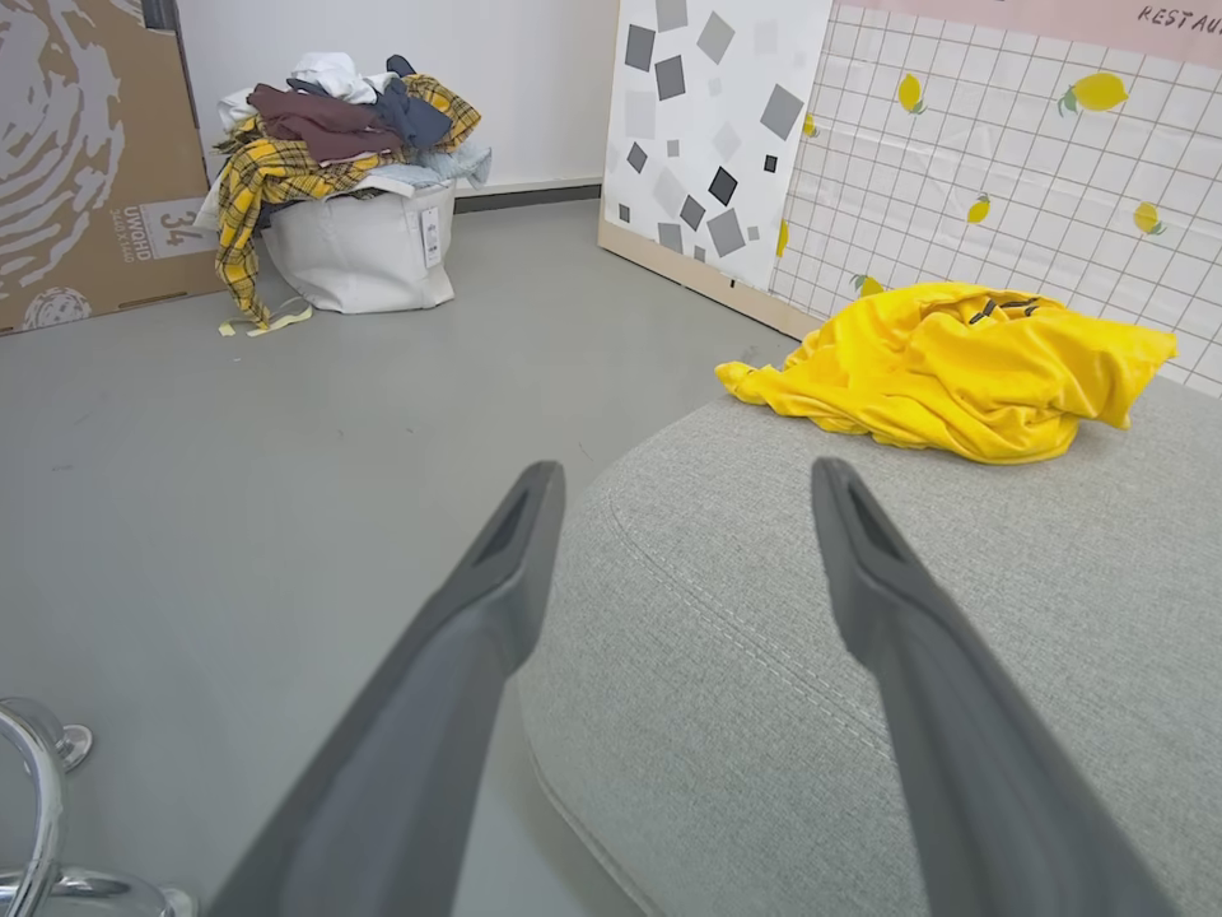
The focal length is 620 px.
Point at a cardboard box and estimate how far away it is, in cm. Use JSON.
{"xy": [4, 167], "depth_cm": 87.6}
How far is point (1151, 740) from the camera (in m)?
0.234
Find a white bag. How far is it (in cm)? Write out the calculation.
Position in the image: (359, 241)
Opposite edges: (277, 268), (451, 242)
Apparent size = sqrt((451 - 277)**2 + (268 - 242)**2) = 176 px
Actual size ~ 33.2 cm
Distance = focal length * actual size / apparent size = 620 * 33.2 / 176 = 117.0 cm
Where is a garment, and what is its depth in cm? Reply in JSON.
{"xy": [957, 369], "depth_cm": 35.8}
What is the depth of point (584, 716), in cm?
34.4
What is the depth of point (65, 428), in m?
0.833
